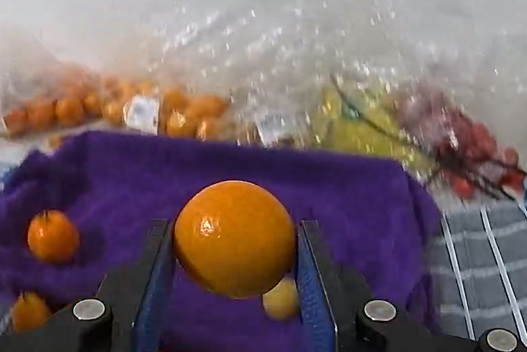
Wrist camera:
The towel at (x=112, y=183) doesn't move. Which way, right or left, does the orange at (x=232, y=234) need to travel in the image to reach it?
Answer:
Left
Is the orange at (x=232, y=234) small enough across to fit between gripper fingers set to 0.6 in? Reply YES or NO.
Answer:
NO
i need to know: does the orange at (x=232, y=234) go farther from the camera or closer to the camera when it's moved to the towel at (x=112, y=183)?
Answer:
Farther
